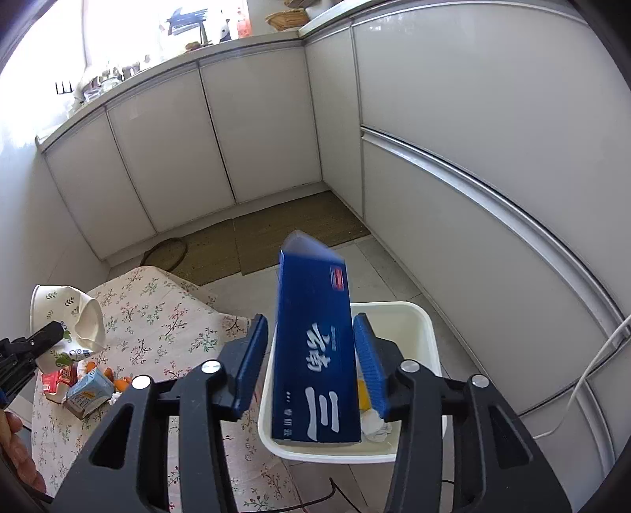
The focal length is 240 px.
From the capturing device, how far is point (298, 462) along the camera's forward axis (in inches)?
14.65

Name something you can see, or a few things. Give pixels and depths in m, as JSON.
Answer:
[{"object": "blurred dark blue carton", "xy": [316, 347], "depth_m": 0.109}]

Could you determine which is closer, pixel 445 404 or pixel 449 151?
pixel 445 404

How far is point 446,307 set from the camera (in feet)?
1.558

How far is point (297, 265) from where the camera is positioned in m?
0.137

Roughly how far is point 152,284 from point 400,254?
610 millimetres

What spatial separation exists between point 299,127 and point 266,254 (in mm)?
524

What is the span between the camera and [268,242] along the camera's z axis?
35.88 inches

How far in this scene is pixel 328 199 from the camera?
108.1 cm

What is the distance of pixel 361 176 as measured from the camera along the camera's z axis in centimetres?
68.4

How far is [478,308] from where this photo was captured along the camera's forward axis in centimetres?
37.0

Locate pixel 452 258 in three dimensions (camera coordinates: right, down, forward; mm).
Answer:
(275, -6, 413)

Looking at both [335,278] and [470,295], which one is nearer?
[335,278]

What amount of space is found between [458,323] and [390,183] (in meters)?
0.362

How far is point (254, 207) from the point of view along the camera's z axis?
106.1 centimetres

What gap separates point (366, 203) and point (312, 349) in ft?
2.208

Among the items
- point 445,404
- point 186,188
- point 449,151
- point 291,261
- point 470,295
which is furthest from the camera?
point 186,188

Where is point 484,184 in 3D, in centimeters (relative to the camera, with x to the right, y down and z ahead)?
(26.2, -11.6, 28.5)
